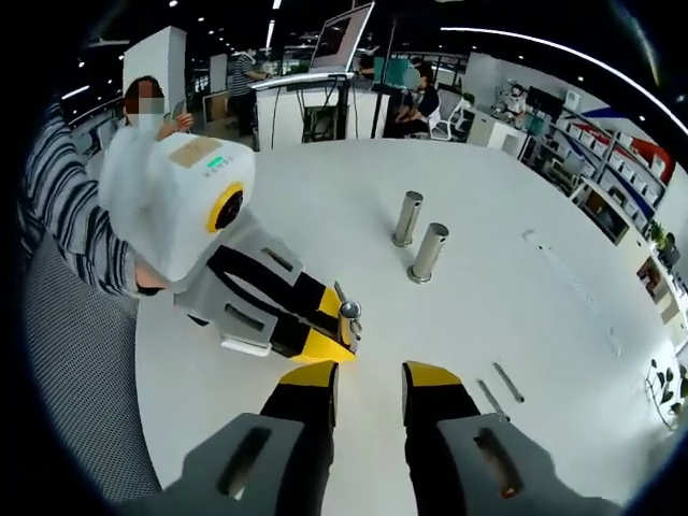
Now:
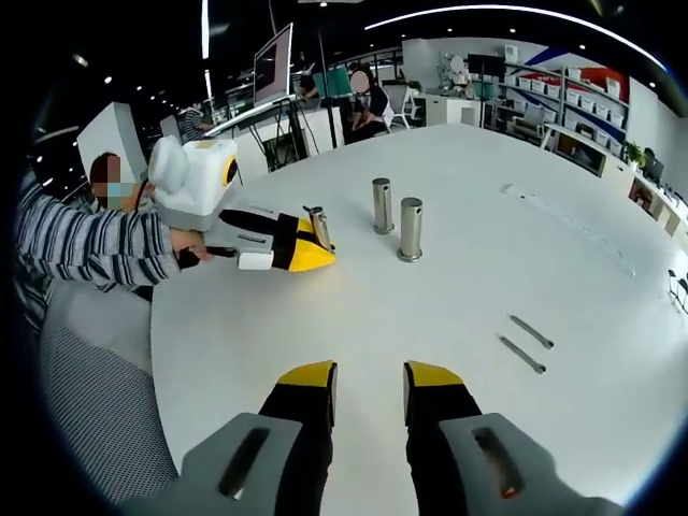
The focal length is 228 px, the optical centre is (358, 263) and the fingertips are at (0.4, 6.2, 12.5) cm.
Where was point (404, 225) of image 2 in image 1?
[424, 248]
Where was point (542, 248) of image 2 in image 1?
[542, 305]
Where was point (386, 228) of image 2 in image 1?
[404, 241]
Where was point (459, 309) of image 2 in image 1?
[450, 342]
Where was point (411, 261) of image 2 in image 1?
[418, 283]
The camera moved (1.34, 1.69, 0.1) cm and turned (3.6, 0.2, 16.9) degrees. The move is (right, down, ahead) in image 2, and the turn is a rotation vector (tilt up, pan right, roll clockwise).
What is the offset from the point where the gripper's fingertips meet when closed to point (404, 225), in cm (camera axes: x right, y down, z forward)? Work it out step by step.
Same point in image 1: (424, 248)
Lens distortion: small
With the camera's turn undone = (424, 248) rotated by (-3.6, -0.2, -16.9) degrees = (418, 244)
Disparity in y = 244 − 225 = 19 px
Pixels from centre = 244 − 263 = -19 px
Depth = (focal length × move down − pixels from centre × move ahead) / disparity = (228 × 1.69 − (-19) × 0.1) / 19 = (385.32 − (-1.9)) / 19 = 387.22 / 19 = 20.4 cm
Right of the camera ≈ 4.3 cm
Down from the camera ≈ -3.5 cm
From the fingertips = (right, down, depth) − fingertips = (4.3, -3.5, 20.4) − (0.4, 6.2, 12.5) = (3.9, -9.7, 7.9) cm
Is that point where the fingertips would close? no
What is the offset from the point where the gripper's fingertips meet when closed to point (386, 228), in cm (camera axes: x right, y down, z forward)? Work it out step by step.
Same point in image 1: (404, 241)
Lens distortion: small
With the camera's turn undone = (404, 241) rotated by (-3.6, -0.2, -16.9) degrees = (397, 243)
Disparity in y = 243 − 228 = 15 px
Pixels from centre = 243 − 263 = -20 px
Depth = (focal length × move down − pixels from centre × move ahead) / disparity = (228 × 1.69 − (-20) × 0.1) / 15 = (385.32 − (-2)) / 15 = 387.32 / 15 = 25.8 cm
Right of the camera = (x − centre x) × depth / focal length = (386 − 358) × 25.8 / 228 = 3.2 cm
Down from the camera = (y − centre y) × depth / focal length = (228 − 263) × 25.8 / 228 = -4.0 cm
From the fingertips = (right, down, depth) − fingertips = (3.2, -4.0, 25.8) − (0.4, 6.2, 12.5) = (2.8, -10.2, 13.3) cm
Is that point where the fingertips would close? no
